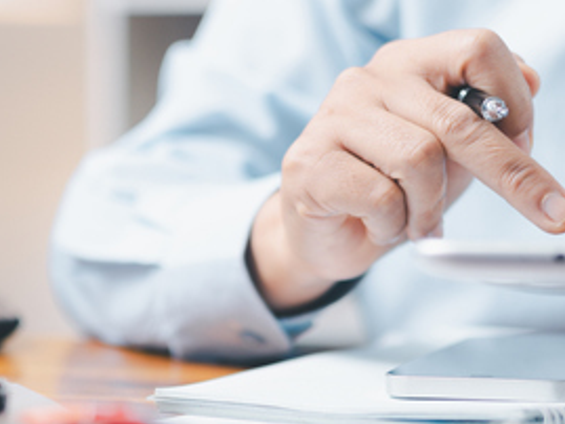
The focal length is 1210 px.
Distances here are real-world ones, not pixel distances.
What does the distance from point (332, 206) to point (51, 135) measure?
1.48m

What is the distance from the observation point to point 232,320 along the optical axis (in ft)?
2.74

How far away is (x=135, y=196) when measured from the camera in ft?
3.27

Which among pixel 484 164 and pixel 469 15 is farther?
pixel 469 15

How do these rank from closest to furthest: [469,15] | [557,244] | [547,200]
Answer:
1. [557,244]
2. [547,200]
3. [469,15]

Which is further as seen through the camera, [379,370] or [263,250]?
[263,250]

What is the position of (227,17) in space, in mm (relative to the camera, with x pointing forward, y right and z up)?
(1106, -49, 174)

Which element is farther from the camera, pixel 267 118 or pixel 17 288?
pixel 17 288

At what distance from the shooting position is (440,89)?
70 centimetres

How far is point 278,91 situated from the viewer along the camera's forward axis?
1.05 meters

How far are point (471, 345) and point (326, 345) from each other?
0.27 metres

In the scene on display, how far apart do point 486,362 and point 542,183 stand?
11 cm

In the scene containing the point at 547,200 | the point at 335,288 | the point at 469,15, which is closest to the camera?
the point at 547,200

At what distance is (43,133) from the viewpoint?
6.96ft

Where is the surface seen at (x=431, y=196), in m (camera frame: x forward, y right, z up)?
(0.67, 0.08, 0.01)

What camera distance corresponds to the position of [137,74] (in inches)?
72.4

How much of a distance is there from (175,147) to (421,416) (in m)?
0.55

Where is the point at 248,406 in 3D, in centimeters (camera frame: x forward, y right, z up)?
(56, -2, -9)

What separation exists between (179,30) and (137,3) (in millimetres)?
104

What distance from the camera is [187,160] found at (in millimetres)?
1029

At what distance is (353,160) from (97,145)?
3.59ft

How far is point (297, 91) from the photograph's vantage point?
1.07 m

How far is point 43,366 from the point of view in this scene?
2.67 feet
